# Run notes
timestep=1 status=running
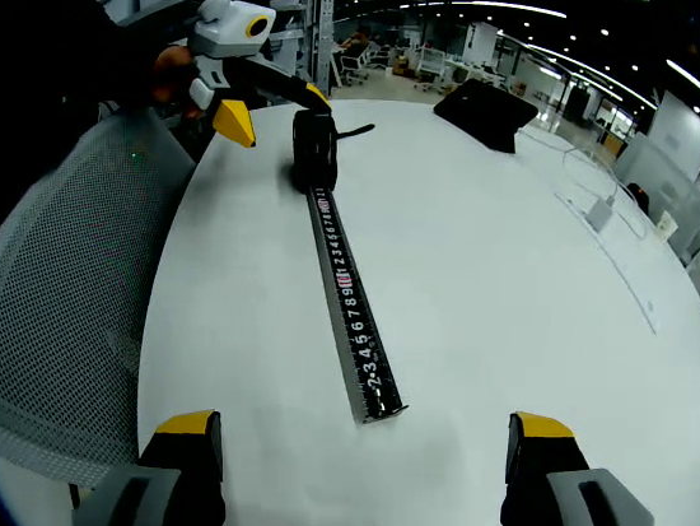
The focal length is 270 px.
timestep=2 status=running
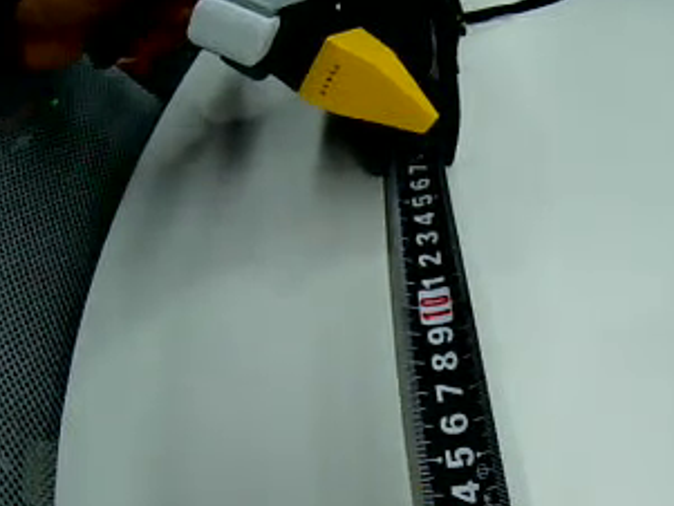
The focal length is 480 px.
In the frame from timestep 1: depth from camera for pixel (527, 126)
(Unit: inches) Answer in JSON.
{"answer_in": 24.1}
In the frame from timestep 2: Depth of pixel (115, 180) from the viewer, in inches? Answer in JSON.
{"answer_in": 12.1}
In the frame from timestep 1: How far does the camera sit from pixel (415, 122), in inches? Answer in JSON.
{"answer_in": 18.5}
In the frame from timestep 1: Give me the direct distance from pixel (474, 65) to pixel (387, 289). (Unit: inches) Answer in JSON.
{"answer_in": 199.4}
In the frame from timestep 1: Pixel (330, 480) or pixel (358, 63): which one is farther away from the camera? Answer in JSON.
{"answer": "pixel (358, 63)"}
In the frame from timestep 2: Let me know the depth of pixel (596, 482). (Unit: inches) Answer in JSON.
{"answer_in": 4.3}
